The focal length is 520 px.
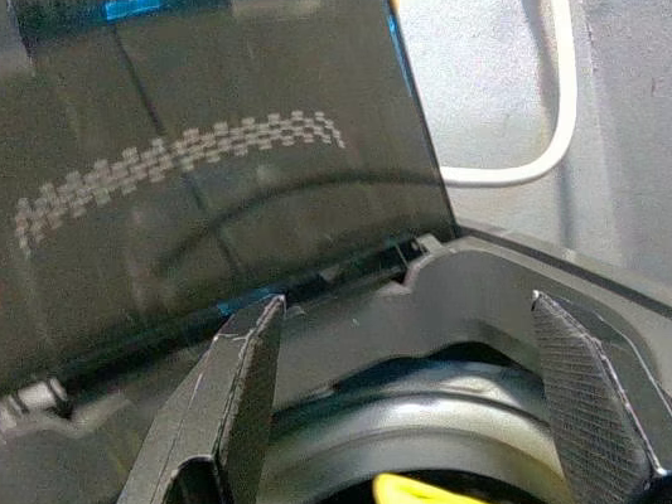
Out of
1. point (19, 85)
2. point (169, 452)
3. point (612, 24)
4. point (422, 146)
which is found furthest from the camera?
point (612, 24)

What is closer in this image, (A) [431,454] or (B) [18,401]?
(B) [18,401]

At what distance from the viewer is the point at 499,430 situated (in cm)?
46.6

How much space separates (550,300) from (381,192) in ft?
1.227

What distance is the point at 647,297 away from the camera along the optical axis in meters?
0.297

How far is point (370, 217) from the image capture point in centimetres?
47.5

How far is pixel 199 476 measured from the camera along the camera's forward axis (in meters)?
0.070

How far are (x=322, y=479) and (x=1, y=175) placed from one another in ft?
1.349

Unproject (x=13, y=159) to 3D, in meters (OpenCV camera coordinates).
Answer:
(-0.246, -0.071, 0.391)

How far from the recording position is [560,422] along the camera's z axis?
3.81 inches

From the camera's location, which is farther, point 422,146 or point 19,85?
point 422,146

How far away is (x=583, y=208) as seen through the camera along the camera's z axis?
2.515 ft

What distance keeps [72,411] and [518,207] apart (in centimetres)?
60.8

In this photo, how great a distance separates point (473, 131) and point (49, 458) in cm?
60.4

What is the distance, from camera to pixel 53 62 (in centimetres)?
39.1

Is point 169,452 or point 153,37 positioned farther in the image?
point 153,37

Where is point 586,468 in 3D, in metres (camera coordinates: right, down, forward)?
(0.041, 0.036, 0.083)

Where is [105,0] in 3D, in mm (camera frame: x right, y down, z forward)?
(-179, -196, 396)

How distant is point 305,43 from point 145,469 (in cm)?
42.3

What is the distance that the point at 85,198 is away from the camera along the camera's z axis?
0.408 meters

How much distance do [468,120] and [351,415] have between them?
1.383ft

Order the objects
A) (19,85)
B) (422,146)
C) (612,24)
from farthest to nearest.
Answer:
(612,24)
(422,146)
(19,85)

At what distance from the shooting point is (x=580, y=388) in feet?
0.287
